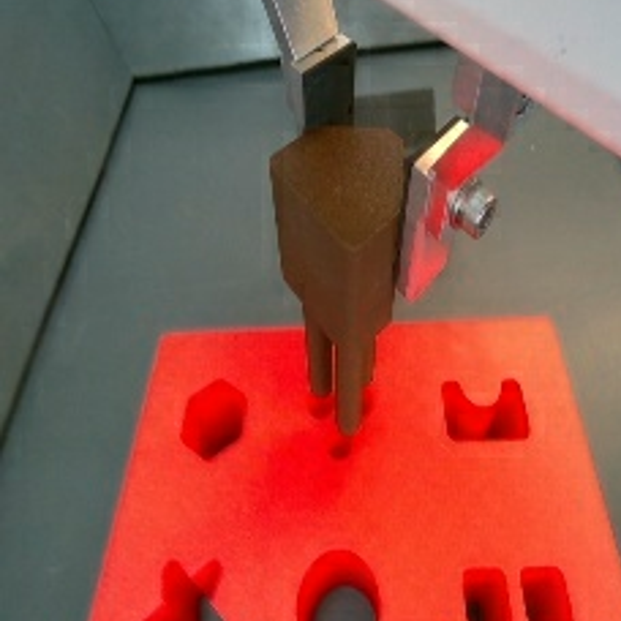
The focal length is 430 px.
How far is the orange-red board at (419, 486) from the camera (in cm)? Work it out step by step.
Physical span ≈ 22.7 cm
Opposite edges: (126, 486), (597, 486)
Apparent span = 597 − 126 = 471 px
Distance = focal length × physical span ÷ apparent span = 430 × 22.7 ÷ 471 = 20.7 cm
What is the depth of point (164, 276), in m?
0.35
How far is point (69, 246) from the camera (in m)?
0.36
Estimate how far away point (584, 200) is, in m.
0.36
